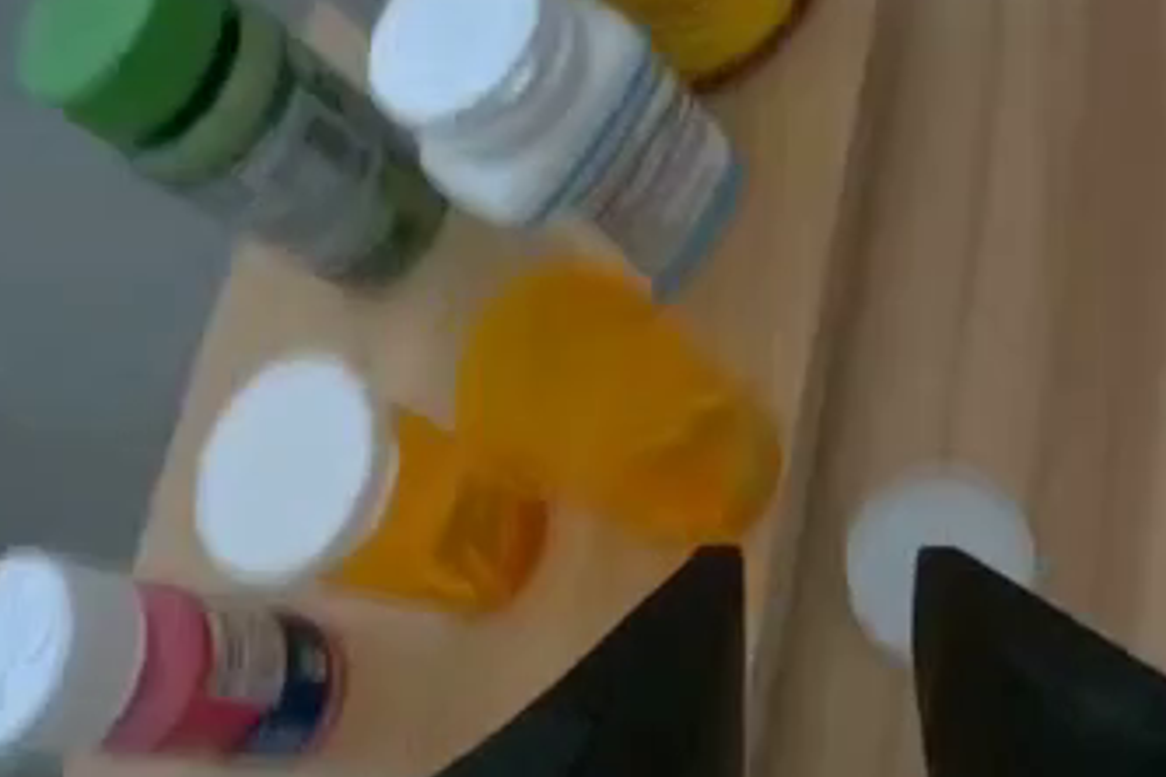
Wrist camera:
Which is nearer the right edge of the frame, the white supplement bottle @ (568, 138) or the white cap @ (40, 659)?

The white supplement bottle

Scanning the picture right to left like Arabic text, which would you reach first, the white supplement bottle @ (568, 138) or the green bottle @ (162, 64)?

The white supplement bottle

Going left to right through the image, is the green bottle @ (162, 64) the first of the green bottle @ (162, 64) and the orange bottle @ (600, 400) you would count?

Yes

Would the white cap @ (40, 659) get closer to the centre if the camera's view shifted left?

Yes

